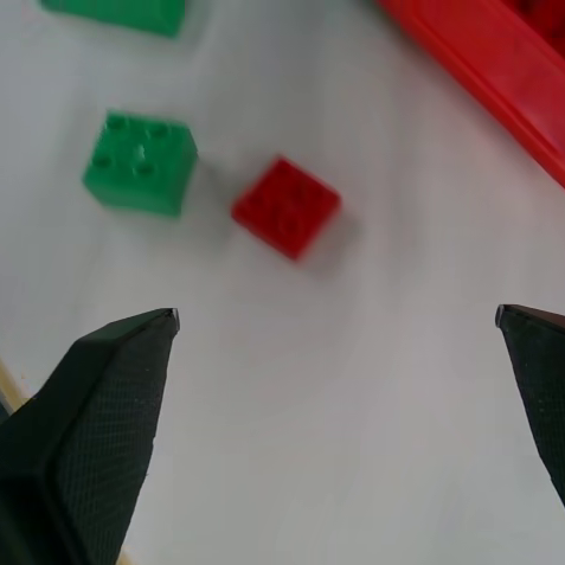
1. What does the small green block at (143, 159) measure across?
about 36 mm
